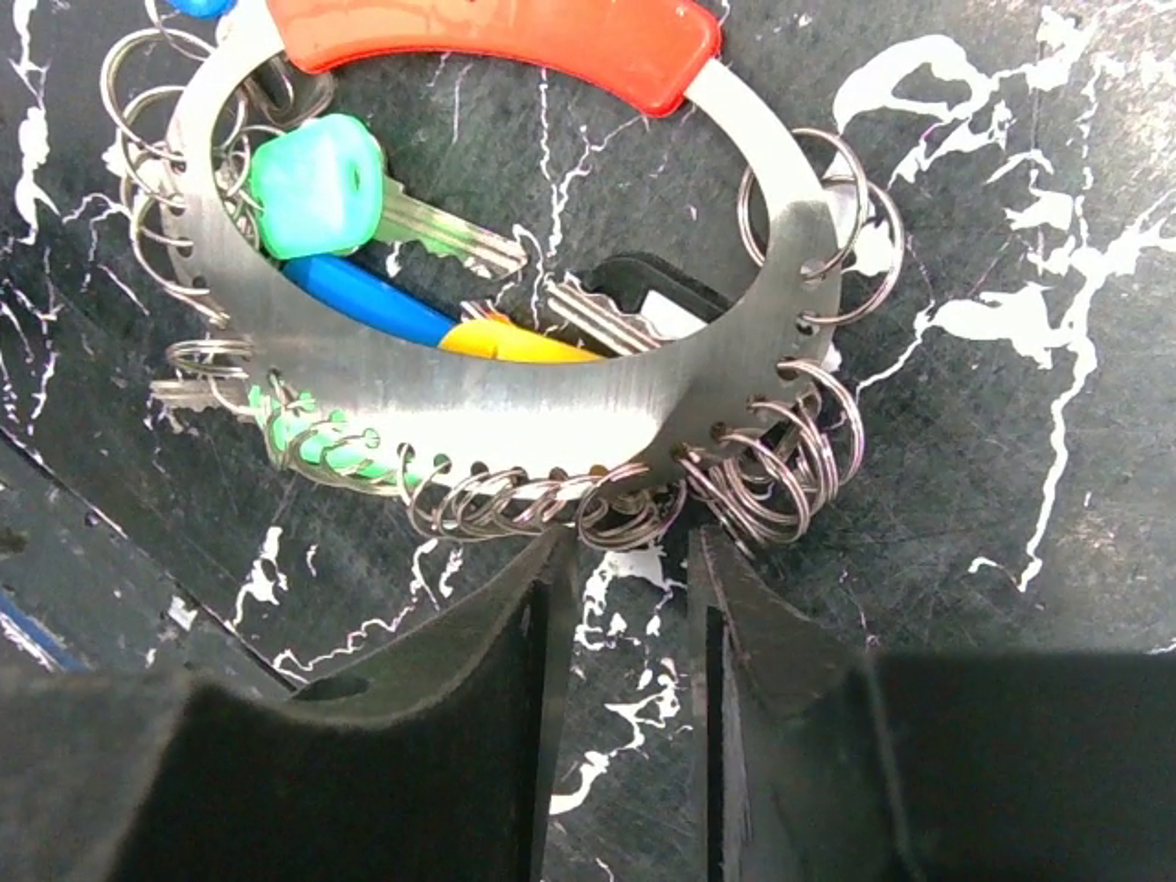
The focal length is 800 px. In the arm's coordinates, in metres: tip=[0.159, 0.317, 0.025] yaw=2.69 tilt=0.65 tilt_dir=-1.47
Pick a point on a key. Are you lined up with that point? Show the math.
Key: pixel (329, 201)
Where the gripper would land if lowered straight down: (645, 526)
Offset right in the picture ≈ -0.058 m
Offset up in the picture ≈ 0.061 m
Picture right, in the arm's axes = (cos(yaw), sin(yaw)) = (cos(2.69), sin(2.69)) = (-0.900, 0.436)
Picture up, in the arm's axes = (-sin(yaw), cos(yaw)) = (-0.436, -0.900)
Move = offset right × picture right + offset up × picture up = -0.058 × (-0.900, 0.436) + 0.061 × (-0.436, -0.900) = (0.026, -0.080) m
Target = tip + move = (0.159, 0.317) + (0.026, -0.080) = (0.185, 0.237) m
Length of the move = √(0.026² + (-0.080)²) = 0.084 m
Lined up (within 0.02 m)? 0.084 ≥ 0.02, so no
